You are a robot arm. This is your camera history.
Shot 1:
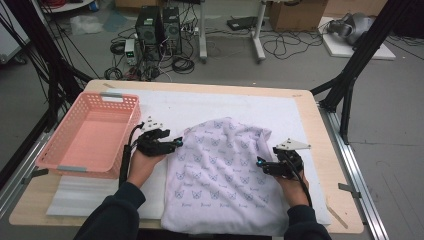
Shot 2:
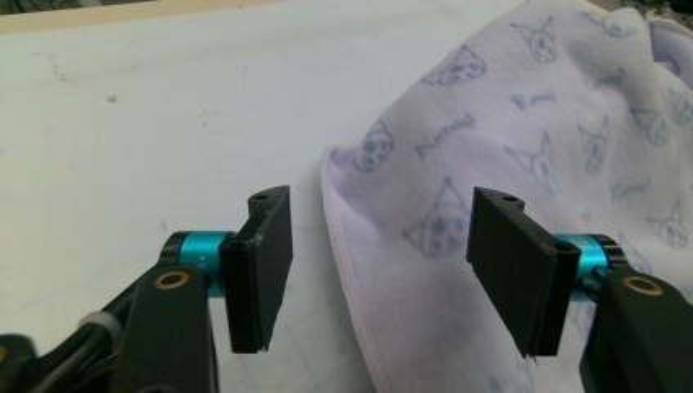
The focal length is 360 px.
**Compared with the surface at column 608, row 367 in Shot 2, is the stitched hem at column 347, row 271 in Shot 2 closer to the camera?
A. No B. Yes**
A

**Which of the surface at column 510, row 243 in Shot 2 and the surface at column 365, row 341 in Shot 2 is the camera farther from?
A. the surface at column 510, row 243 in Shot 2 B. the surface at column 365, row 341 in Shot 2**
B

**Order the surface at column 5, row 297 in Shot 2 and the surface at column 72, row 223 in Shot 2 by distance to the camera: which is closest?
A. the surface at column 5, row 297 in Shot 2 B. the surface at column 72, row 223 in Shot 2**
A

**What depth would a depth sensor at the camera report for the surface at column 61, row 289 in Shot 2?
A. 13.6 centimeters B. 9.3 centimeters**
A

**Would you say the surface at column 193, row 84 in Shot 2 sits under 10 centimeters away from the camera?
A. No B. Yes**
A

